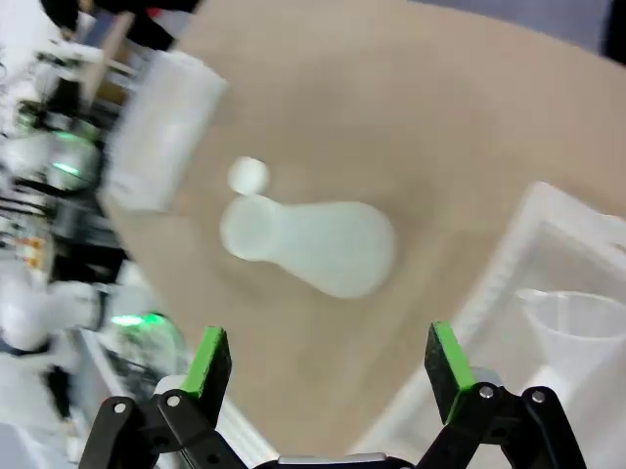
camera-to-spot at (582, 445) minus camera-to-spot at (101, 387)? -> -64.3 centimetres
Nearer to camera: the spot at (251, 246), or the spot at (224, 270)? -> The spot at (251, 246)
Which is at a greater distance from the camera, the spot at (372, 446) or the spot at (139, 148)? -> The spot at (139, 148)
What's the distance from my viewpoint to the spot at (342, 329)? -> 38.1 centimetres
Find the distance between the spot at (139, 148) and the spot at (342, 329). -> 59.2 centimetres
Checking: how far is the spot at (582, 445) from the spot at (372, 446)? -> 22.4 centimetres
